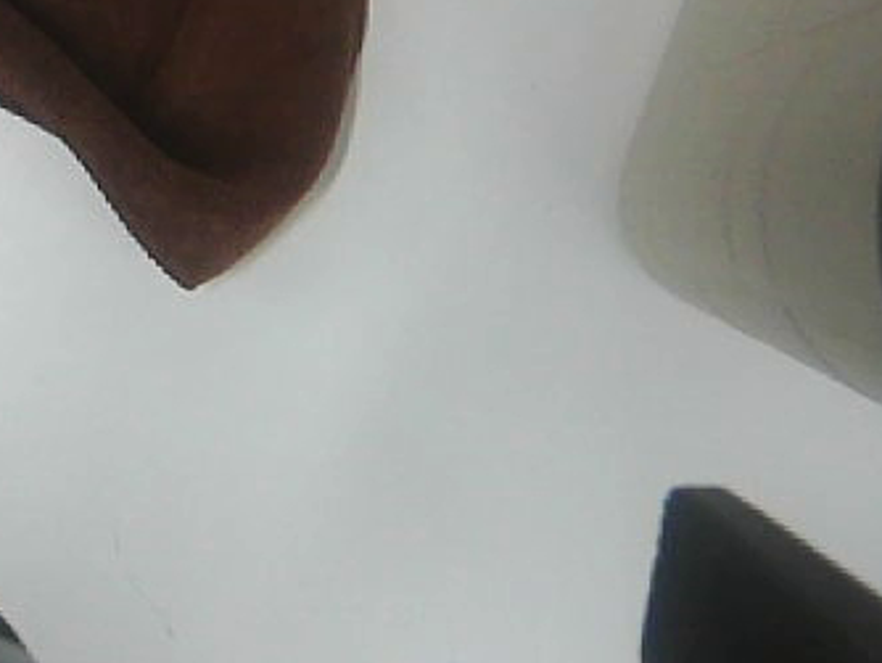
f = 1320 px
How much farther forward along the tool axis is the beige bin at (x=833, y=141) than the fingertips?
about 10.6 centimeters
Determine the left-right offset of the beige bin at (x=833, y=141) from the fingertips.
9.7 centimeters right
